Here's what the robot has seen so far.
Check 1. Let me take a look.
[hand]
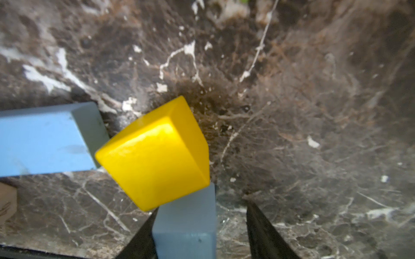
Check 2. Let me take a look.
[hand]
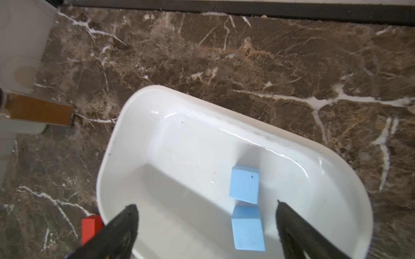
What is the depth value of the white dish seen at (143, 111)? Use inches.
7.4
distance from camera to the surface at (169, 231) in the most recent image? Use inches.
7.2
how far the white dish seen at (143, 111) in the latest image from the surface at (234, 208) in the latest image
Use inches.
6.4
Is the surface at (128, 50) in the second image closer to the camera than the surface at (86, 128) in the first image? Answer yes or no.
No
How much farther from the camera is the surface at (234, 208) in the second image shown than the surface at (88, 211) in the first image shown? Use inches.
2.9
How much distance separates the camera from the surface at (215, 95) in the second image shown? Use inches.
8.3
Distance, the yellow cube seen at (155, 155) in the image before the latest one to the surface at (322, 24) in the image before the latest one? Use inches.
3.2
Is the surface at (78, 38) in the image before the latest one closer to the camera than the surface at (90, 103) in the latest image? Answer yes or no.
Yes
